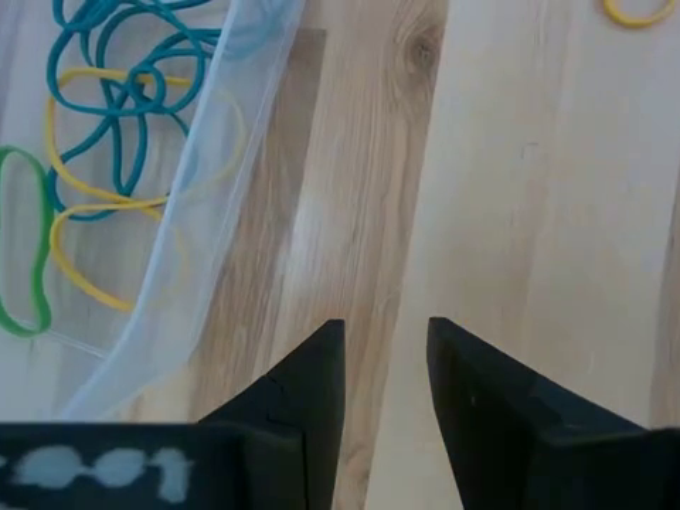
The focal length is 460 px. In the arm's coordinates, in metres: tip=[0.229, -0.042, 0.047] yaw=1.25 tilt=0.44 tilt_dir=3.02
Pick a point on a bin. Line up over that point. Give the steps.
Bin: pixel (199, 225)
Spot straight below the gripper: (392, 325)
Gap right in the image ~ -0.075 m
Gap up in the image ~ 0.038 m
Image right, in the arm's axes = (cos(yaw), sin(yaw)) = (cos(1.25), sin(1.25)) = (0.315, 0.949)
Image up, in the arm's axes = (-sin(yaw), cos(yaw)) = (-0.949, 0.315)
Move = gap right * image right + gap up * image up = -0.075 * (0.315, 0.949) + 0.038 * (-0.949, 0.315) = (-0.060, -0.059) m
Target = tip + move = (0.229, -0.042) + (-0.060, -0.059) = (0.169, -0.101) m
Distance to move = sqrt((-0.060)**2 + (-0.059)**2) = 0.084 m
Lined up to begin with (within 0.02 m)? 0.084 >= 0.02, so no
